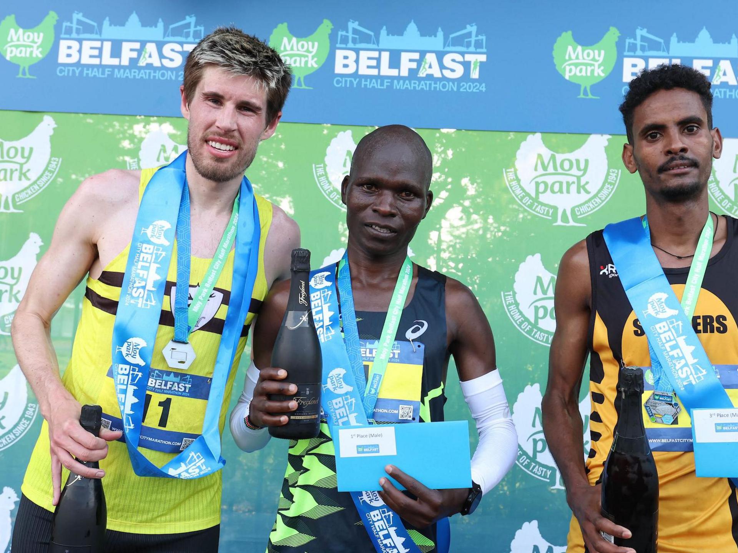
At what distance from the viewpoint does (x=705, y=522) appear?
195 centimetres

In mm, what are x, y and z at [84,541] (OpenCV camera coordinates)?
(-649, 606, 1732)

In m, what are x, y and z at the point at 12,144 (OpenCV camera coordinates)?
(-1.97, -0.73, 4.20)

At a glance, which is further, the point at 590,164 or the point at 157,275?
the point at 590,164

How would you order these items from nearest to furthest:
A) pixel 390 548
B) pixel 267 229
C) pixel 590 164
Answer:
1. pixel 390 548
2. pixel 267 229
3. pixel 590 164

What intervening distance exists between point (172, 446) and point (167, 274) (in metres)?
0.51

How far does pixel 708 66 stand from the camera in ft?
12.6

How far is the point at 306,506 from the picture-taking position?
2.00 m

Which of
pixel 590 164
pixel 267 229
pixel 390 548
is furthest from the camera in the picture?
pixel 590 164

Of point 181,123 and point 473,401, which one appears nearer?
point 473,401

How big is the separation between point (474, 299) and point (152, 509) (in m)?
1.14

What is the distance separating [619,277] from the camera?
7.02 ft

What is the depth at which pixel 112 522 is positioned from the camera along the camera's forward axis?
2.23 m

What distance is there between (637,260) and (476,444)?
1948 mm

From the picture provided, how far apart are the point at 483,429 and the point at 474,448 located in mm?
1701

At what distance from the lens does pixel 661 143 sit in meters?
2.14

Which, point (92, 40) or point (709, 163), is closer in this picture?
point (709, 163)

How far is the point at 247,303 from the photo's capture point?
2.23m

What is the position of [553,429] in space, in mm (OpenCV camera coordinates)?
(551, 456, 2202)

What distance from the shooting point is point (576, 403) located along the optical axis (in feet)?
7.39

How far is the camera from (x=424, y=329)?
209 cm

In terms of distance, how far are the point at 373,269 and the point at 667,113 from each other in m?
0.98

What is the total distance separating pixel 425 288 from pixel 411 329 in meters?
0.15
